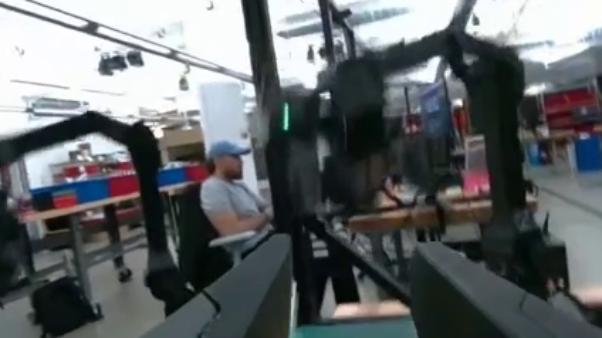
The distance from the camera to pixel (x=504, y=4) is 5.09 metres.
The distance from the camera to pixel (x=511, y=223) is 0.67 metres.
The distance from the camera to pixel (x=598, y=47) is 5.26 metres.
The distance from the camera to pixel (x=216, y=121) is 5.01 metres.
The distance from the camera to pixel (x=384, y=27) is 4.95 metres.
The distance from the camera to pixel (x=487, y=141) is 0.69 metres.
